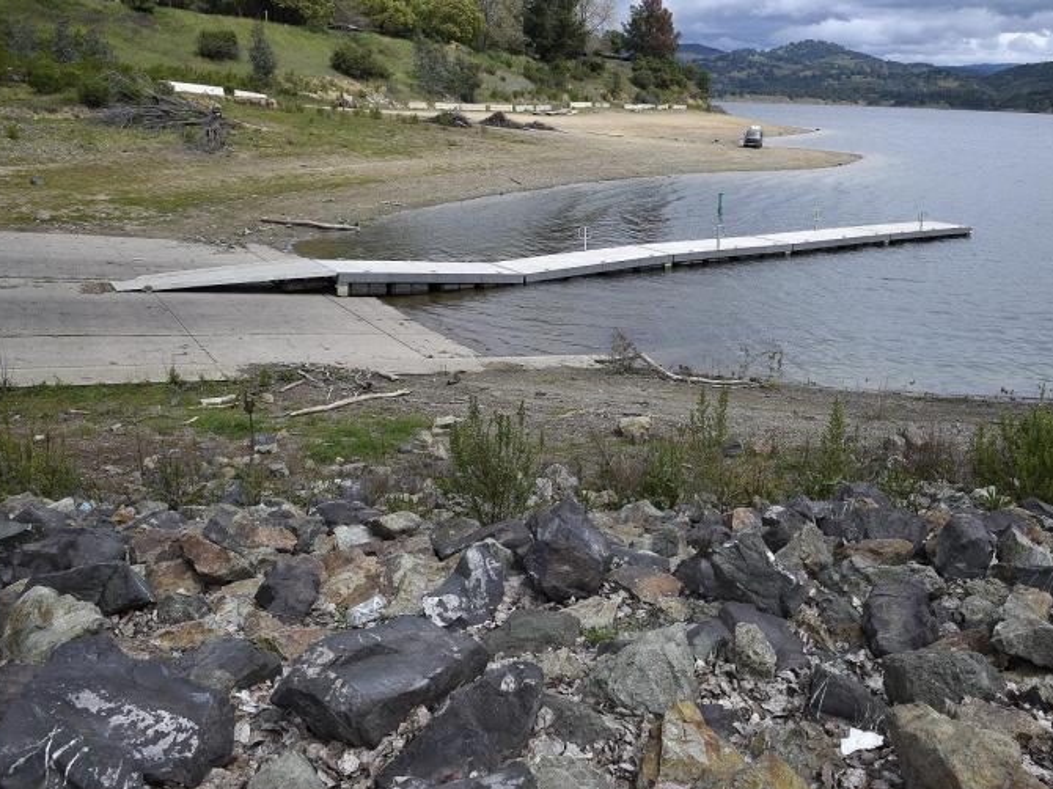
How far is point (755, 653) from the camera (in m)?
4.46
